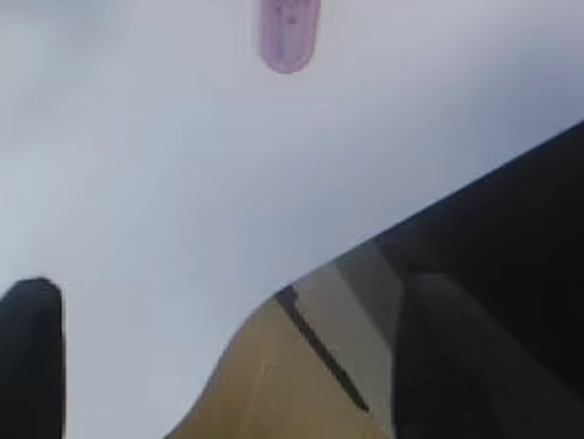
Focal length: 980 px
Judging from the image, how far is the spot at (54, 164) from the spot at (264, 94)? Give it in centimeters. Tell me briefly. I get 5.8 centimetres.
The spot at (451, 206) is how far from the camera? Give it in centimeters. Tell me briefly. It's about 28.9 centimetres away.
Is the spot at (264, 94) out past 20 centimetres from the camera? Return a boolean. true
